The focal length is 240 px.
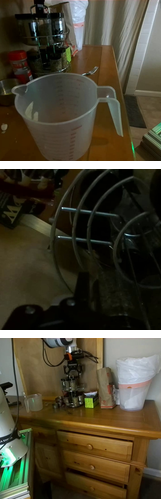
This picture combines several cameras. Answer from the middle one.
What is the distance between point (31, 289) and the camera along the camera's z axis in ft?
0.81

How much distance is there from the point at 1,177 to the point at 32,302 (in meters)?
0.13

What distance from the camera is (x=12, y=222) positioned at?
0.998 feet

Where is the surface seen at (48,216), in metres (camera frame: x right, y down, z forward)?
(-0.048, -0.050, 0.372)

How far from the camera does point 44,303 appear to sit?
24.0 centimetres

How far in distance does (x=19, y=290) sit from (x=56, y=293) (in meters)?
0.04

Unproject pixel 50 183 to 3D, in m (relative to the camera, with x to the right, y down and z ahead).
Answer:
(-0.032, -0.071, 0.264)

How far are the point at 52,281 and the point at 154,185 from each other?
17.6 cm

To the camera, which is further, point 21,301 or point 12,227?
point 12,227

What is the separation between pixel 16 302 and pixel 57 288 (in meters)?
0.05

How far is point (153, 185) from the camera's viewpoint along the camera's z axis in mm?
128

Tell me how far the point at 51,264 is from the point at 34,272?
0.03 metres

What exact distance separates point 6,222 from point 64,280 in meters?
0.10

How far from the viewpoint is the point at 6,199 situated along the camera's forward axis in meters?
0.29

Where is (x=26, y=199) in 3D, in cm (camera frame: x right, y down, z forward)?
(-6.2, -5.8, 28.8)

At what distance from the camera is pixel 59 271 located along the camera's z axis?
27.5 centimetres

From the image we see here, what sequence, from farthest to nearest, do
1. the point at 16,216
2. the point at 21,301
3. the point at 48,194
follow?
the point at 16,216
the point at 48,194
the point at 21,301

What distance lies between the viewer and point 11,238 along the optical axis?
0.973 feet

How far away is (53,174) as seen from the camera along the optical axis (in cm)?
25.7

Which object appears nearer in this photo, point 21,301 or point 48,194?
point 21,301

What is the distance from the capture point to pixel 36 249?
30.5cm

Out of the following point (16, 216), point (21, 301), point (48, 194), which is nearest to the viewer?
point (21, 301)
